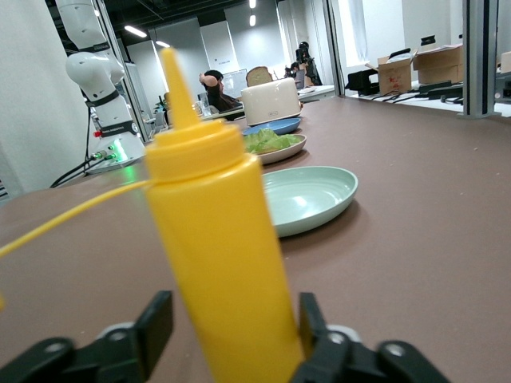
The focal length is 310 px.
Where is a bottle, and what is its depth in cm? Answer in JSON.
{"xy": [204, 195], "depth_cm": 9.9}
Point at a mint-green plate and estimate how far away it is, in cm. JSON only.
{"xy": [306, 197], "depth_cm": 41.5}
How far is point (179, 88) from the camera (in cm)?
10.2
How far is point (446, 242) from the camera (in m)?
0.263
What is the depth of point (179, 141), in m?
0.100
